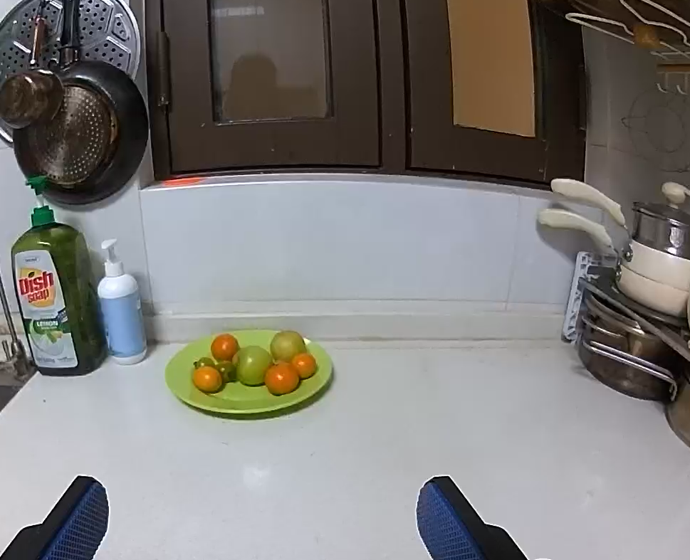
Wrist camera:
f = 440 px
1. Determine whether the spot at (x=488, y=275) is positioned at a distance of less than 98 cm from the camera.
yes
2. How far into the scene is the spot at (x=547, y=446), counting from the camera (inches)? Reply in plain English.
The estimated depth of the spot at (x=547, y=446) from the camera is 17.9 in.
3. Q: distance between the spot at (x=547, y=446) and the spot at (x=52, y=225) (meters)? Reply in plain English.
As the crow flies, the spot at (x=547, y=446) to the spot at (x=52, y=225) is 0.698 m.
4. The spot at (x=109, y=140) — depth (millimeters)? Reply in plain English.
From where the picture was taken, the spot at (x=109, y=140) is about 528 mm away.
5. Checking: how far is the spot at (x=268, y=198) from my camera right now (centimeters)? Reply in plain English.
The distance between the lens and the spot at (x=268, y=198) is 63.0 cm.
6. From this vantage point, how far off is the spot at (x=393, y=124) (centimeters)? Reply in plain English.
The spot at (x=393, y=124) appears at a camera distance of 68.1 cm.
